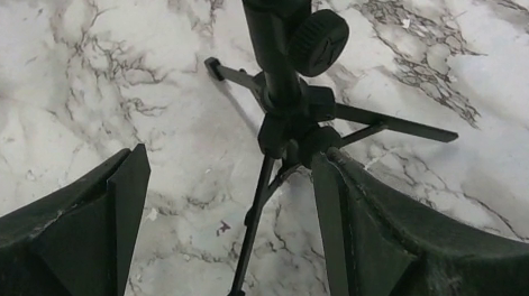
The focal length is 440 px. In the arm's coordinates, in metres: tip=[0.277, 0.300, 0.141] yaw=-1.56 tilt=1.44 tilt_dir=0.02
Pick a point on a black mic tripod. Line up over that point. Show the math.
Black mic tripod: pixel (297, 42)
Spot straight below the gripper: (265, 252)
Gap right in the picture ≈ 0.024 m
Gap up in the picture ≈ 0.024 m
Picture right, in the arm's axes = (cos(yaw), sin(yaw)) = (cos(-1.56), sin(-1.56)) = (0.011, -1.000)
Picture up, in the arm's axes = (-sin(yaw), cos(yaw)) = (1.000, 0.011)
Move = gap right × picture right + gap up × picture up = 0.024 × (0.011, -1.000) + 0.024 × (1.000, 0.011) = (0.024, -0.024) m
Target = tip + move = (0.277, 0.300) + (0.024, -0.024) = (0.301, 0.276) m
Length of the move = √(0.024² + (-0.024)²) = 0.034 m
Lined up already (within 0.02 m)? 0.034 ≥ 0.02, so no
